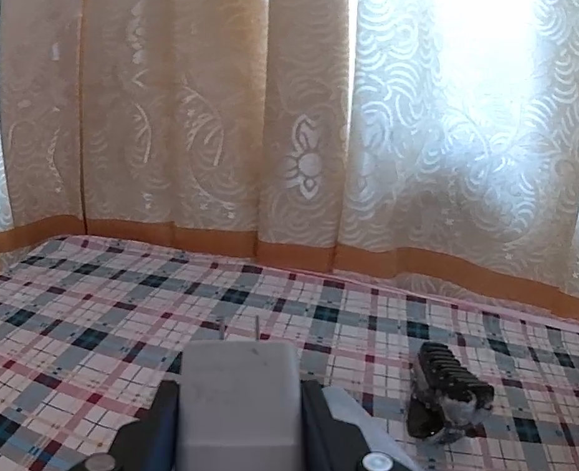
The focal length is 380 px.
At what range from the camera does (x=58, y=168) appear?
410mm

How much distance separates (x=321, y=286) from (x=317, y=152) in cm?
13.1

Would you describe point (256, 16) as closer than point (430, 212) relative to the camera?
Yes

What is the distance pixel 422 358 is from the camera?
22.7 centimetres

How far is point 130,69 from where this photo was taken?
362 mm

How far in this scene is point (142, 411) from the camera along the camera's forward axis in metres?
0.196

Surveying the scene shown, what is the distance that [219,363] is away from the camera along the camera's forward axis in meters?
0.109

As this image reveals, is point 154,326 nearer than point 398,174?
Yes

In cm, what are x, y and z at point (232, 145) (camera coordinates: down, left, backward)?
(-9.4, 5.7, -38.4)

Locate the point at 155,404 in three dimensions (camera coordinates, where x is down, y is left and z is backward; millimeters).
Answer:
(46, 37, -93)

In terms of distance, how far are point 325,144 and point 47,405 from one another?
317 mm

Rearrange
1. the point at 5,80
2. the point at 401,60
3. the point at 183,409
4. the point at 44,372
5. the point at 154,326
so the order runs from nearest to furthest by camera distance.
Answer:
the point at 183,409
the point at 44,372
the point at 154,326
the point at 401,60
the point at 5,80

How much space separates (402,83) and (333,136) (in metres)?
0.085

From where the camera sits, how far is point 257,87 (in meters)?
0.357

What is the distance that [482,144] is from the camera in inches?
14.12

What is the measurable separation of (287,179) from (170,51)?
184mm

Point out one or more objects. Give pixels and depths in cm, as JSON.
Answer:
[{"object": "white charger", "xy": [239, 425], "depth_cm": 9.5}, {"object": "checked cloth", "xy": [101, 318], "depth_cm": 28.3}]

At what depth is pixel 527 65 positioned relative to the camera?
11.81 inches
